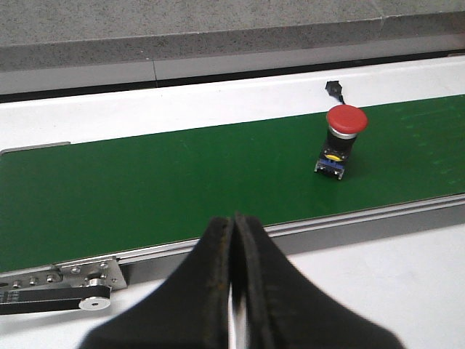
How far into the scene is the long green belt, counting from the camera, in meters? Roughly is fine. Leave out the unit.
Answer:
0.37
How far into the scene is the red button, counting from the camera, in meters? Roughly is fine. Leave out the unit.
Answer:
0.33
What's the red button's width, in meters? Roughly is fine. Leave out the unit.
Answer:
0.04
